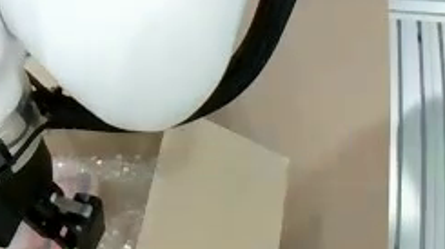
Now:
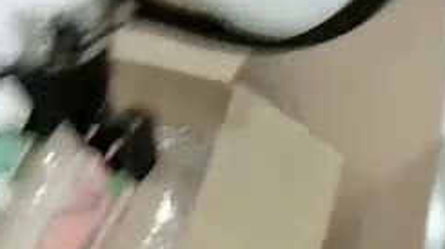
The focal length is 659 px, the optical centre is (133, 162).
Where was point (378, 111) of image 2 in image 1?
[325, 105]
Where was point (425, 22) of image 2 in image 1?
[363, 6]
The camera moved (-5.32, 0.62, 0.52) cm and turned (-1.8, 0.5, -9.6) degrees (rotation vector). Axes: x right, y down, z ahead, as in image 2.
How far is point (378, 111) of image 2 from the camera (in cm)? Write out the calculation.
Match in image 1: (325, 105)
Lens distortion: too large to triangulate
Depth by eye ≈ 64.5 cm
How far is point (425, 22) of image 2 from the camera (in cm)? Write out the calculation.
Match in image 1: (363, 6)
Lens distortion: too large to triangulate
Depth by eye ≈ 70.2 cm
